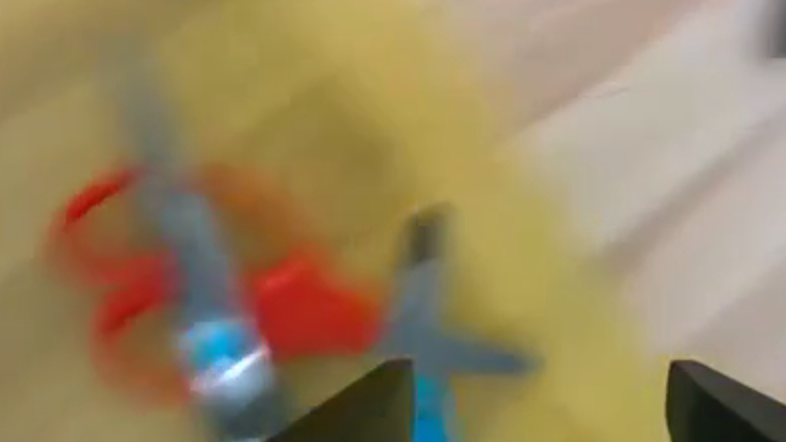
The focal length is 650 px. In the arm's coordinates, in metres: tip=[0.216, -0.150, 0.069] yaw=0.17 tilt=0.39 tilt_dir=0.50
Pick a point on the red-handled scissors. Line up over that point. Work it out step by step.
Red-handled scissors: at (319, 317)
Going straight down, the gripper lands at: (422, 281)
Gap right in the picture: about -0.029 m
Gap up in the picture: about -0.006 m
Picture right, in the arm's axes = (cos(yaw), sin(yaw)) = (cos(0.17), sin(0.17)) = (0.986, 0.169)
Picture up, in the arm's axes = (-sin(yaw), cos(yaw)) = (-0.169, 0.986)
Move = gap right * picture right + gap up * picture up = -0.029 * (0.986, 0.169) + (-0.006) * (-0.169, 0.986) = (-0.028, -0.011) m
New position = tip + move = (0.216, -0.150) + (-0.028, -0.011) = (0.188, -0.161) m
Distance to move = sqrt((-0.028)^2 + (-0.011)^2) = 0.030 m
Lined up before moving (within 0.02 m)? 0.030 >= 0.02, so no
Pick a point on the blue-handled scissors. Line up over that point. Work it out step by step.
Blue-handled scissors: at (445, 355)
Going straight down, the gripper lands at: (422, 281)
Gap right in the picture: about 0.006 m
Gap up in the picture: about -0.022 m
Picture right, in the arm's axes = (cos(yaw), sin(yaw)) = (cos(0.17), sin(0.17)) = (0.986, 0.169)
Picture up, in the arm's axes = (-sin(yaw), cos(yaw)) = (-0.169, 0.986)
Move = gap right * picture right + gap up * picture up = 0.006 * (0.986, 0.169) + (-0.022) * (-0.169, 0.986) = (0.010, -0.021) m
New position = tip + move = (0.216, -0.150) + (0.010, -0.021) = (0.226, -0.171) m
Distance to move = sqrt(0.010^2 + (-0.021)^2) = 0.023 m
Lined up before moving (within 0.02 m)? 0.023 >= 0.02, so no
